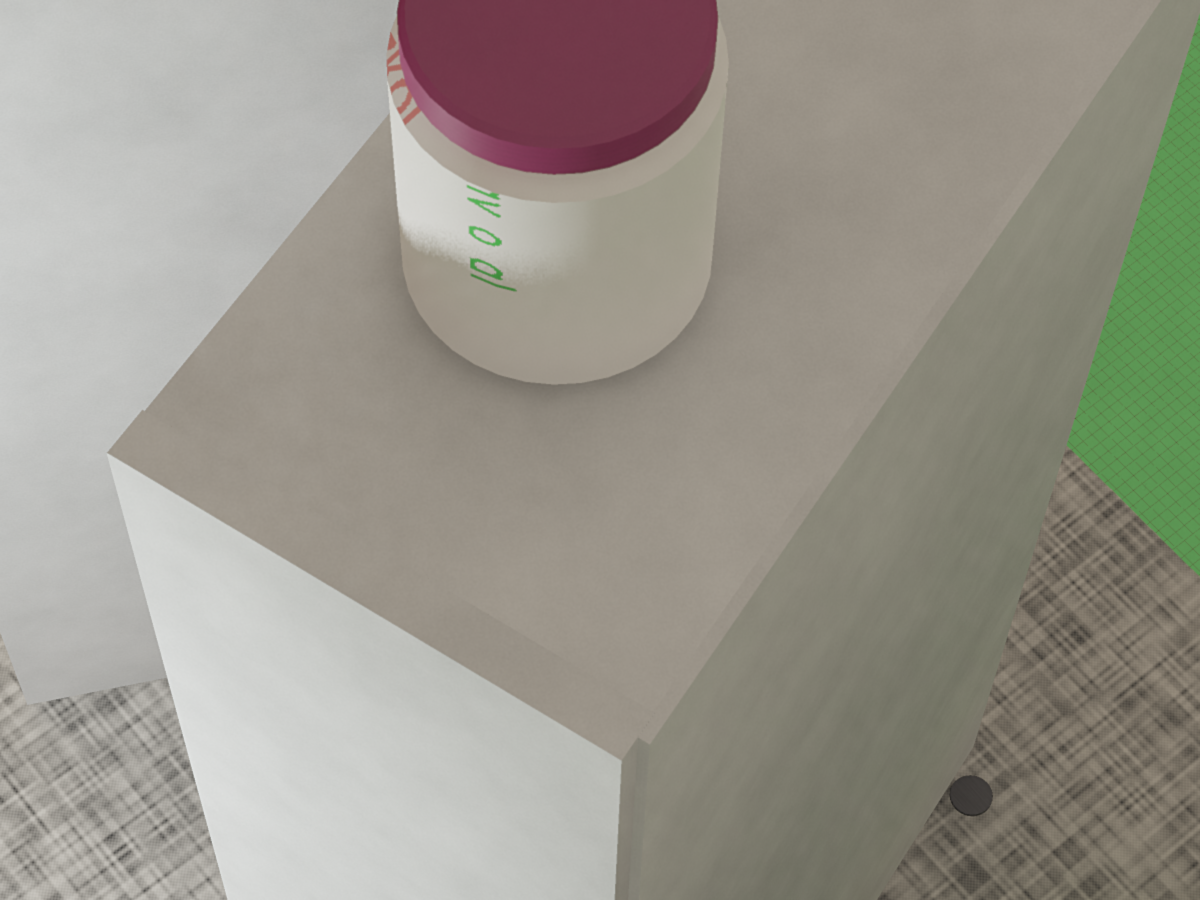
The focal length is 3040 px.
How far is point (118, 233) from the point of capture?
44.46 inches

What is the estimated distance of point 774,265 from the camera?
2.718ft

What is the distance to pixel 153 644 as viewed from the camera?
143.3cm

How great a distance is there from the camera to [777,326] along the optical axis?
81.9 centimetres

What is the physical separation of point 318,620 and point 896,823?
0.58 m

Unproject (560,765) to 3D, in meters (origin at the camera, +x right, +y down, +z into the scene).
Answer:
(-0.010, 0.082, 0.785)

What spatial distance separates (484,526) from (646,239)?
0.298 ft

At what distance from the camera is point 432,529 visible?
0.79m

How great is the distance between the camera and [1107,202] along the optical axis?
38.37 inches

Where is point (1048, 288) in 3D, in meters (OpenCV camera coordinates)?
(0.141, -0.051, 0.956)

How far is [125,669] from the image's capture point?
1449mm

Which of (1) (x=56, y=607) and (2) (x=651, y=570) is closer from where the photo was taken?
(2) (x=651, y=570)

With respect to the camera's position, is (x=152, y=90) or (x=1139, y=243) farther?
(x=1139, y=243)

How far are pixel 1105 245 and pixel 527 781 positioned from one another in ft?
1.06

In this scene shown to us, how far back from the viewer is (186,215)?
112.9cm

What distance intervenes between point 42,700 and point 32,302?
13.92 inches

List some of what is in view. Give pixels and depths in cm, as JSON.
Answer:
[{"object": "coin", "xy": [971, 795], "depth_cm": 144.4}]

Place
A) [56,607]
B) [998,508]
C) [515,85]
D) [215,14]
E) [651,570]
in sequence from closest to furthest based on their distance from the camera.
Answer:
[515,85], [651,570], [215,14], [998,508], [56,607]
